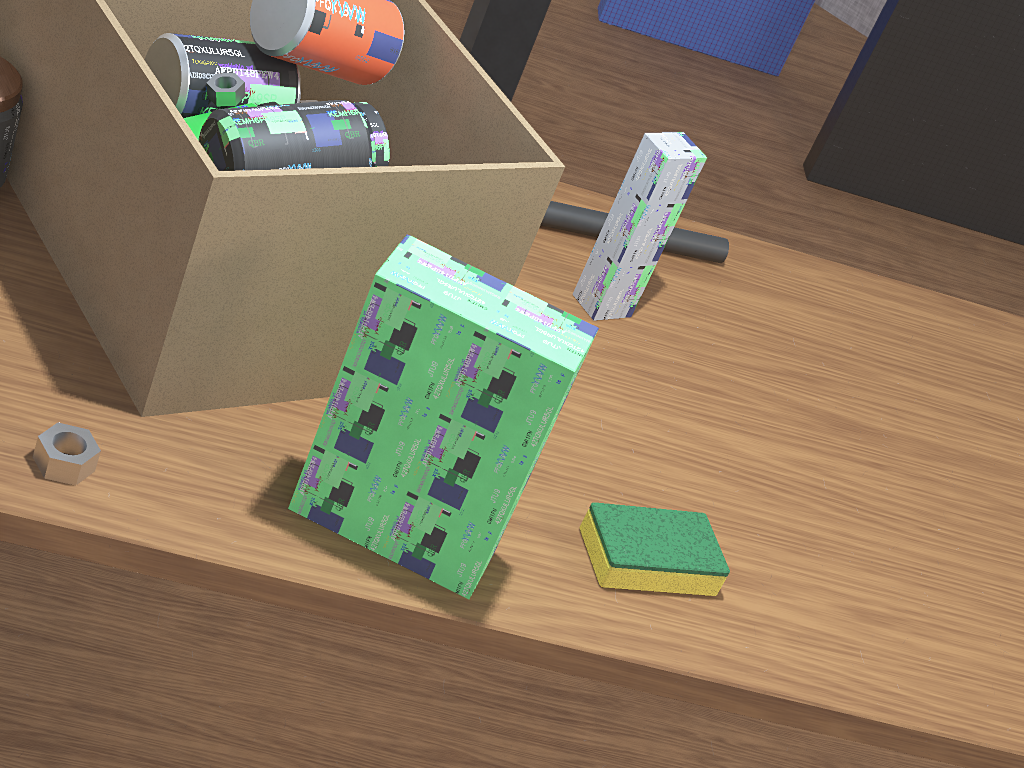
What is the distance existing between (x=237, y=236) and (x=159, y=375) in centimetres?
13.0

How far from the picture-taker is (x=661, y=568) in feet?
4.872

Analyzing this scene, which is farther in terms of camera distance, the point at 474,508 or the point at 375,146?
the point at 375,146

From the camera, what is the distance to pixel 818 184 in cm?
419.8

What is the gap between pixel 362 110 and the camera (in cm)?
149.6

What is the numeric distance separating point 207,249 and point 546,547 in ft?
1.142

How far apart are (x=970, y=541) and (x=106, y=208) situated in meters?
0.783

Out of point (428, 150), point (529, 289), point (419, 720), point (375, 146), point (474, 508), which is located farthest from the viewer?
point (419, 720)

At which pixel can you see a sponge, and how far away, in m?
(653, 549), 1.496 m

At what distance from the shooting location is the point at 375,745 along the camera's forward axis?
255.4 cm

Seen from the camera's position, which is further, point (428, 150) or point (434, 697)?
point (434, 697)

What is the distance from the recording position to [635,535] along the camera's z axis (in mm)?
1502

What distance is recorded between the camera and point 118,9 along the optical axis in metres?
1.691

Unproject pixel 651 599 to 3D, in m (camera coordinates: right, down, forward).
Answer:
(0.106, 0.164, 1.495)

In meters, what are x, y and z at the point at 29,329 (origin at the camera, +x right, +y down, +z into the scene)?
(-0.366, -0.041, 1.491)

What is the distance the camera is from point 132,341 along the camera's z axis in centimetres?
145.9

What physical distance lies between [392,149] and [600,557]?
1.392 ft

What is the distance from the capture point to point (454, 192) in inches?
57.57
